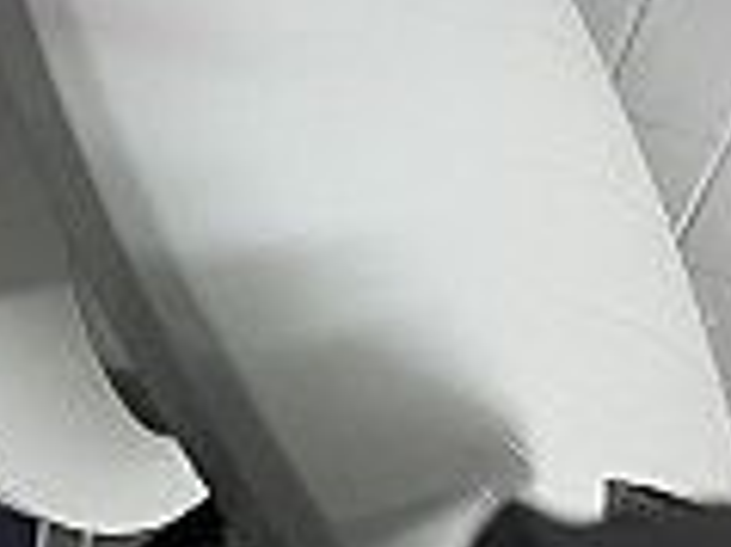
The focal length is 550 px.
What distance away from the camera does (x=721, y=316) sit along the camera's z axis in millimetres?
365

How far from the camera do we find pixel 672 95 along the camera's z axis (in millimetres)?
362

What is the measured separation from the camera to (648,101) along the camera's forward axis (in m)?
0.369

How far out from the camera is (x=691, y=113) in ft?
1.175

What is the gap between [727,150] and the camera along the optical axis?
351 millimetres

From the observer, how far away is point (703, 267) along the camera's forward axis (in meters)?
0.367

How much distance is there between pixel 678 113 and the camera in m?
0.361
